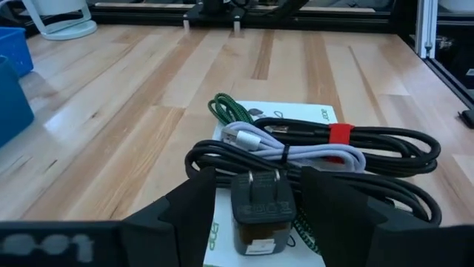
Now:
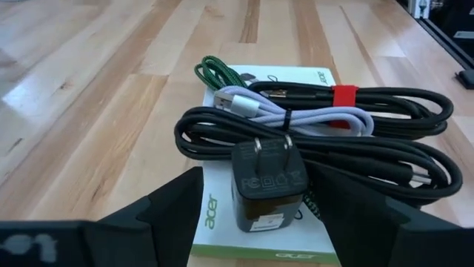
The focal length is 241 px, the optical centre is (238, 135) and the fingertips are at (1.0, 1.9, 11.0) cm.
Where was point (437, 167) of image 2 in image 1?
[417, 204]
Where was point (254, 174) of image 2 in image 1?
[248, 201]
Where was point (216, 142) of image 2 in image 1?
[221, 171]
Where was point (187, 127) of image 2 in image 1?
[195, 157]
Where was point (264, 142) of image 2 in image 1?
[260, 174]
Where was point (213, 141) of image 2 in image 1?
[219, 170]
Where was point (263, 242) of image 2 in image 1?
[258, 264]
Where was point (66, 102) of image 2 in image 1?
[95, 130]
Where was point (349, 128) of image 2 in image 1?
[343, 163]
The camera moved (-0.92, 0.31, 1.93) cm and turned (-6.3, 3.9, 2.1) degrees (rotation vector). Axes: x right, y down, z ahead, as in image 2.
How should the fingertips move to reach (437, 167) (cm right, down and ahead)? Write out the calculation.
Match in image 1: (417, 204)
Lens distortion: small
With the camera's turn undone = (417, 204) rotated by (6.3, -3.9, -2.1) degrees = (391, 168)
Disparity in x = 391 - 437 = -46 px
Pixels from centre = 391 - 238 = 153 px
Depth = (focal length * move right - pixels from centre * move ahead) / disparity = (241 * (-0.92) - 153 * 1.93) / (-46) = (-221.72 - 295.29) / (-46) = -517.01 / (-46) = 11.2 cm
Right of the camera ≈ 9.4 cm
Down from the camera ≈ 1.5 cm
Offset = (right, down, depth) - fingertips = (9.4, 1.5, 11.2) - (1.0, 1.9, 11.0) = (8.4, -0.4, 0.2) cm
Would closing now pinch that exact spot? no
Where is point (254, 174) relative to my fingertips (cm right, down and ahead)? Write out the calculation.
Match in image 1: (248, 201)
Lens distortion: small
With the camera's turn undone = (248, 201) rotated by (6.3, -3.9, -2.1) degrees = (233, 173)
Disparity in x = 233 - 254 = -21 px
Pixels from centre = 233 - 238 = -5 px
Depth = (focal length * move right - pixels from centre * move ahead) / disparity = (241 * (-0.92) - (-5) * 1.93) / (-21) = (-221.72 - (-9.65)) / (-21) = -212.07 / (-21) = 10.1 cm
Right of the camera = (x - centre x) * depth / focal length = (254 - 238) * 10.1 / 241 = 0.7 cm
Down from the camera = (y - centre y) * depth / focal length = (174 - 135) * 10.1 / 241 = 1.6 cm
Offset = (right, down, depth) - fingertips = (0.7, 1.6, 10.1) - (1.0, 1.9, 11.0) = (-0.3, -0.3, -0.9) cm
Would closing now pinch that exact spot? yes
